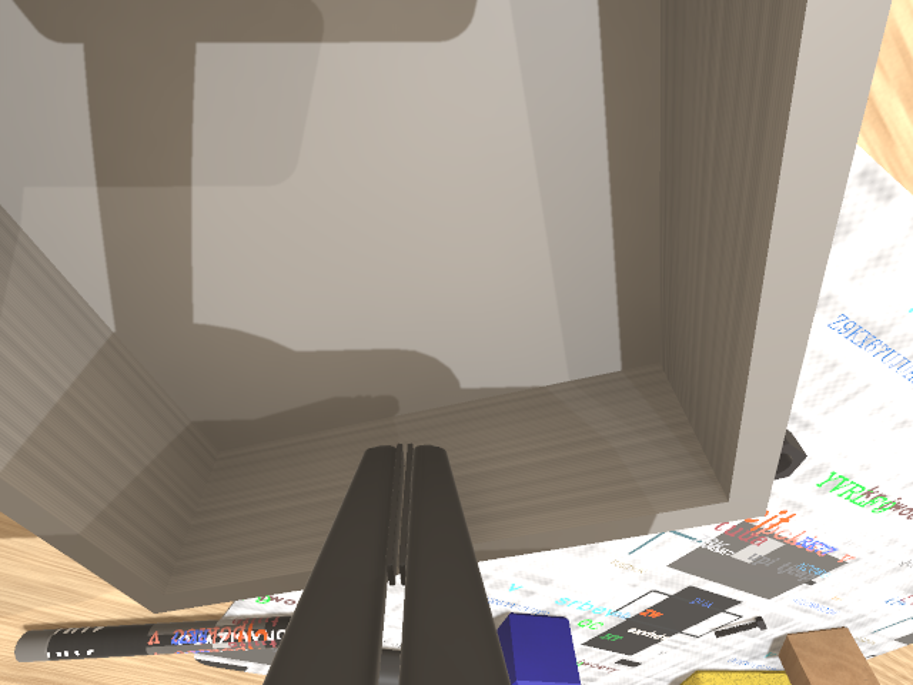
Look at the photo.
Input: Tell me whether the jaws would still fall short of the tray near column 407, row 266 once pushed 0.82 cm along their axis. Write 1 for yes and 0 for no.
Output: 1
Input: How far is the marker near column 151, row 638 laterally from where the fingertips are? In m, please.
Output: left by 0.108 m
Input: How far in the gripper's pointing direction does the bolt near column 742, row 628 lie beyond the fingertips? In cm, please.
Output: 2.9 cm
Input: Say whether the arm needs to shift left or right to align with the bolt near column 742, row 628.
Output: right
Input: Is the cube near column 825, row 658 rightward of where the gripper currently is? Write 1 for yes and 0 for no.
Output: 1
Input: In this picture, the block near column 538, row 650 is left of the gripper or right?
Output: right
